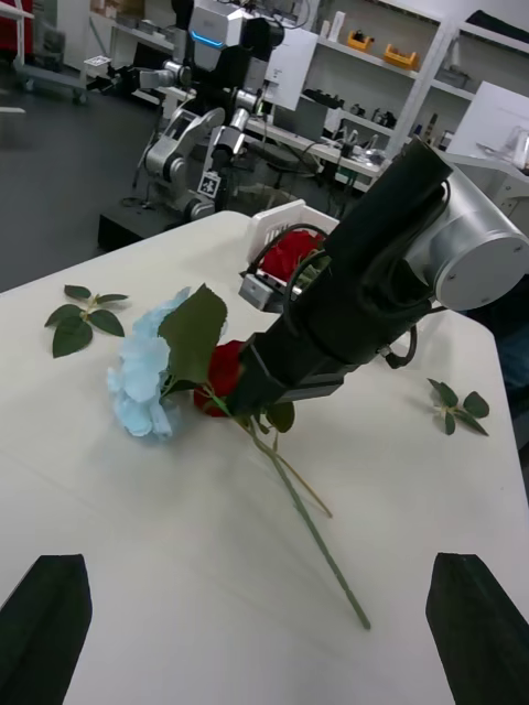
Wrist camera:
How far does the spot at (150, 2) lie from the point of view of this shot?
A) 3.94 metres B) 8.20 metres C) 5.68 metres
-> C)
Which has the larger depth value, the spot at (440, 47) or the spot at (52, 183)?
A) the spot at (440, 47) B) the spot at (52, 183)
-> A)
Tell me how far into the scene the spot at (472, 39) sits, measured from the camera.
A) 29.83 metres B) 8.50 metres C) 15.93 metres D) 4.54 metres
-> D)
